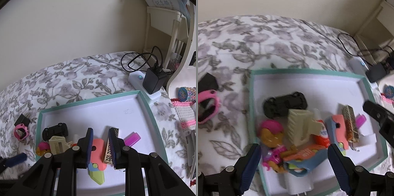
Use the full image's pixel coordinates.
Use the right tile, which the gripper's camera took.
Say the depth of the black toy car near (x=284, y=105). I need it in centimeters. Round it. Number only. 19
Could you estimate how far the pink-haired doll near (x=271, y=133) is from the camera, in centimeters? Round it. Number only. 16
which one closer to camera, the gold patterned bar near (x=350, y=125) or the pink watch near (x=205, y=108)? pink watch
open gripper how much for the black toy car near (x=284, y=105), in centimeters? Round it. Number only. 4
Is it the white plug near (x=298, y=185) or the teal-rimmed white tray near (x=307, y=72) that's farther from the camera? teal-rimmed white tray
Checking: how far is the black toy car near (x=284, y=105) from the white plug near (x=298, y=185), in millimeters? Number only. 128
